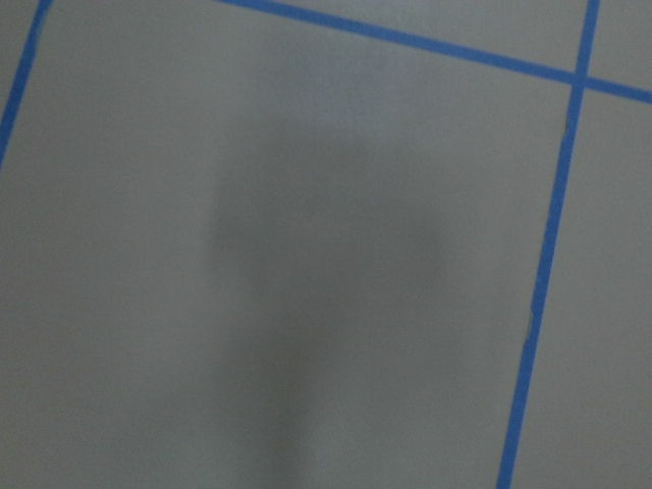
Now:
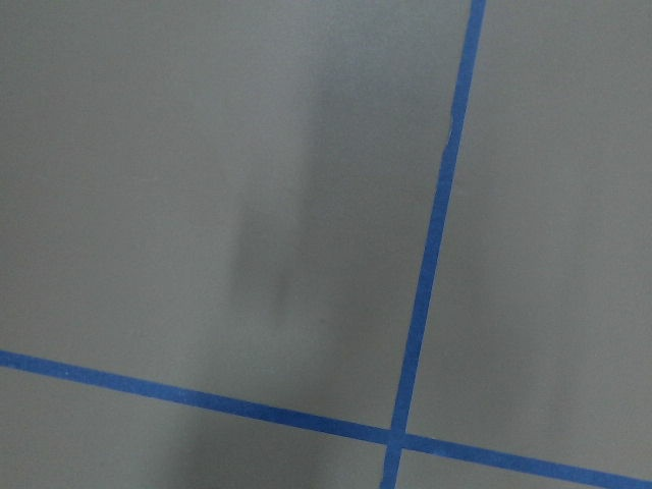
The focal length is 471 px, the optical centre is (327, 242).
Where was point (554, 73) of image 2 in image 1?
[623, 266]
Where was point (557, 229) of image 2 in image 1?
[626, 412]
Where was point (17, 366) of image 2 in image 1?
out of view
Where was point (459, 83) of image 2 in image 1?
[538, 273]
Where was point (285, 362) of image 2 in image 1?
out of view
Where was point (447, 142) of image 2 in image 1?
[527, 329]
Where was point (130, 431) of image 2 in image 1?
out of view
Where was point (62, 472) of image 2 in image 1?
out of view
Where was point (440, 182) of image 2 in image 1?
[521, 368]
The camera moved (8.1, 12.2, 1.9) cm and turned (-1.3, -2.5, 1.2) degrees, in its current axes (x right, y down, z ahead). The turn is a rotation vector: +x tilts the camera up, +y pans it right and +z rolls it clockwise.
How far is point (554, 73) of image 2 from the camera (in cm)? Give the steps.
Same point in image 1: (623, 266)
Lens distortion: small
Corrected for the turn = (623, 266) rotated by (1.3, 2.5, -1.2) degrees = (653, 249)
Disparity in y = 249 − 73 = 176 px
Pixels from centre = 249 − 242 = 7 px
Depth = (focal length × move down − pixels from centre × move ahead) / disparity = (471 × 12.2 − 7 × 1.9) / 176 = (5746.2 − 13.3) / 176 = 5732.9 / 176 = 32.6 cm
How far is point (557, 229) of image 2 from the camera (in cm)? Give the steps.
Same point in image 1: (626, 412)
Lens distortion: small
Corrected for the turn = (626, 412) rotated by (1.3, 2.5, -1.2) degrees = (657, 398)
Disparity in y = 398 − 229 = 169 px
Pixels from centre = 398 − 242 = 156 px
Depth = (focal length × move down − pixels from centre × move ahead) / disparity = (471 × 12.2 − 156 × 1.9) / 169 = (5746.2 − 296.4) / 169 = 5449.8 / 169 = 32.2 cm
